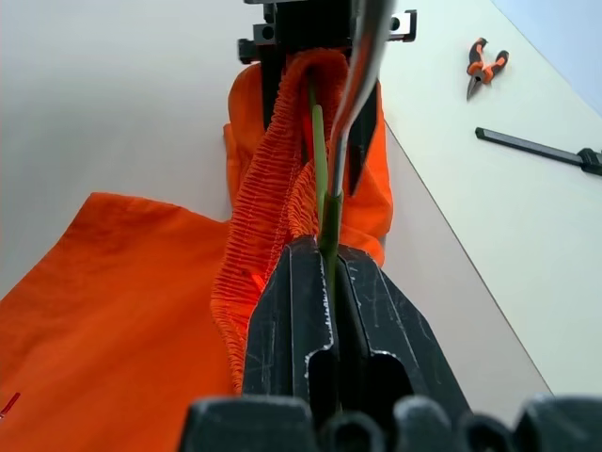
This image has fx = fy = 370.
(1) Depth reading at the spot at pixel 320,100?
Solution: 146mm
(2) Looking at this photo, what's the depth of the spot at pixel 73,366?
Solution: 215mm
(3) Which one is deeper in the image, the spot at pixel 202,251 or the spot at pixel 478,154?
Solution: the spot at pixel 478,154
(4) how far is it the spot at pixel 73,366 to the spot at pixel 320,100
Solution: 204mm
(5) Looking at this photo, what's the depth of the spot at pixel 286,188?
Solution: 145mm
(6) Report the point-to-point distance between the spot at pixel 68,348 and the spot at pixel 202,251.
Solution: 100mm
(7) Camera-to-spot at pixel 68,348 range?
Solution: 221mm
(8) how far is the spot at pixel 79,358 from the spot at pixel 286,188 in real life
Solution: 172mm
